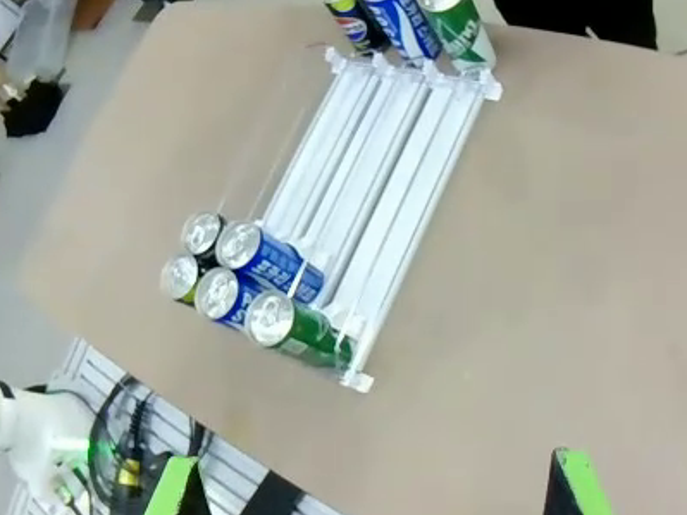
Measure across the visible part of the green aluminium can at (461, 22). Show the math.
Physical span ≈ 4.9 cm
Endpoints: (437, 36), (477, 14)
Span in pixels = √((477 - 437)² + (36 - 14)²) = 46 px
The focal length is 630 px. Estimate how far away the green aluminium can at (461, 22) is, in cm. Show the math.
Distance = focal length · physical span / span in pixels = 630 · 4.9 / 46 = 67.1 cm
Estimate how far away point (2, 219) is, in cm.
264.2
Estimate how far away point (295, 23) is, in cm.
88.8
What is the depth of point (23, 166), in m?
2.711
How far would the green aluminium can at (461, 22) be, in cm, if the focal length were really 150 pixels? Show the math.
Distance = focal length · physical span / span in pixels = 150 · 4.9 / 46 = 16.0 cm
